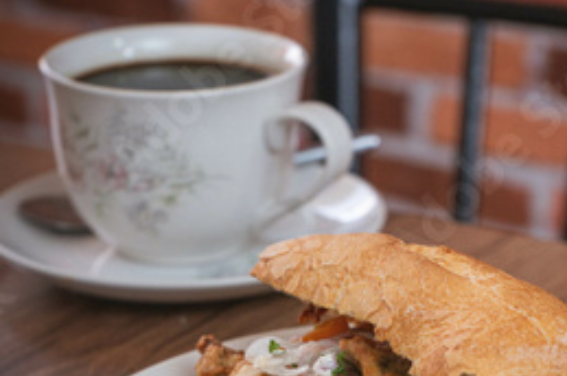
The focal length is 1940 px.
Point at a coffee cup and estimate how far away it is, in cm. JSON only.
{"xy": [187, 136], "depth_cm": 75.7}
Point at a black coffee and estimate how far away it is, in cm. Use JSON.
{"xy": [174, 75], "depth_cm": 82.1}
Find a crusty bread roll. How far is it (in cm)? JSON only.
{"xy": [441, 353], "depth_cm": 60.0}
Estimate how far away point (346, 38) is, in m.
0.971
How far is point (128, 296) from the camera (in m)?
0.751
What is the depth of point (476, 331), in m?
0.606
